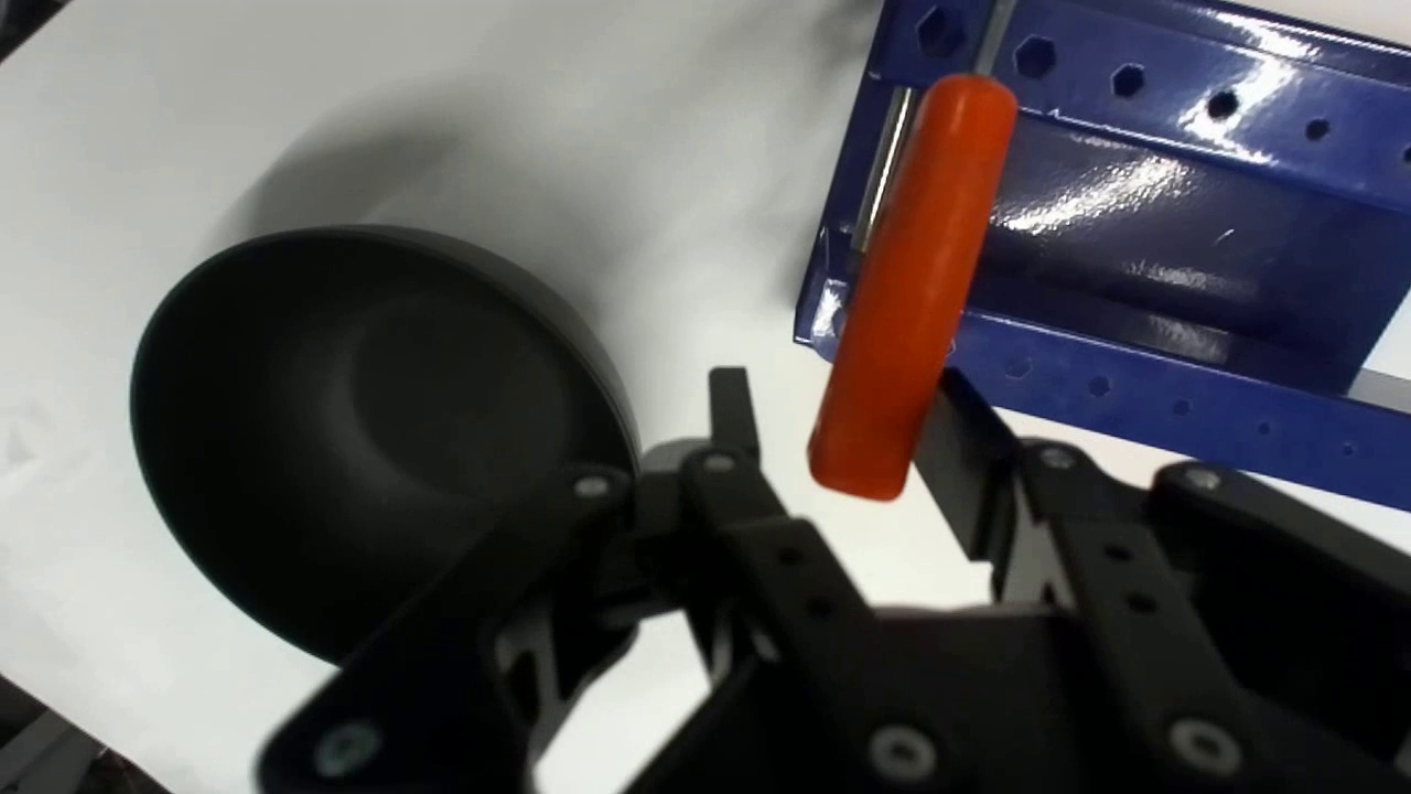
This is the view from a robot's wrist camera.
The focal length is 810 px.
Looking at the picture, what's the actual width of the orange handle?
21 millimeters
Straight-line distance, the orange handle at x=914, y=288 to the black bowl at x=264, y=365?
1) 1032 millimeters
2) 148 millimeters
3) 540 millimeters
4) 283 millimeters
4)
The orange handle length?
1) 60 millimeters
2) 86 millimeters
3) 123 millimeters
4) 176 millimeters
2)
